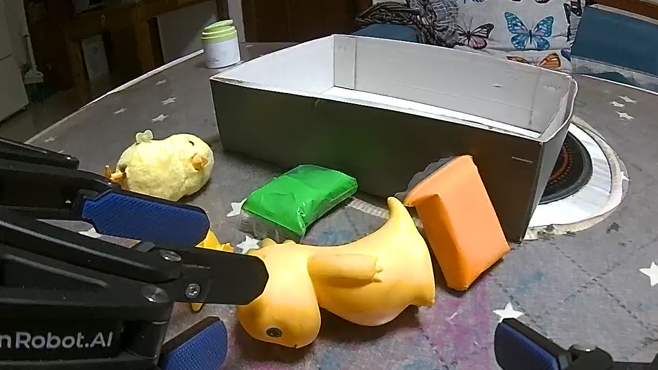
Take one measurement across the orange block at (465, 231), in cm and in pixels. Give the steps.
Physical size ≈ 6.6 cm
Edge pixels: (427, 166), (487, 269)
Apparent size = √((487 - 427)² + (269 - 166)²) = 119 px
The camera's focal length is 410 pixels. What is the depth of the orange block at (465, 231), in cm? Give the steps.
Distance from the camera = focal length · physical size / apparent size = 410 · 6.6 / 119 = 22.7 cm
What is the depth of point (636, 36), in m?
1.459
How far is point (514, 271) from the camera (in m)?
0.231
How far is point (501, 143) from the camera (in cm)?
22.4
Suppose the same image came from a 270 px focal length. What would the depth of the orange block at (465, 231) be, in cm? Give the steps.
Distance from the camera = focal length · physical size / apparent size = 270 · 6.6 / 119 = 15.0 cm
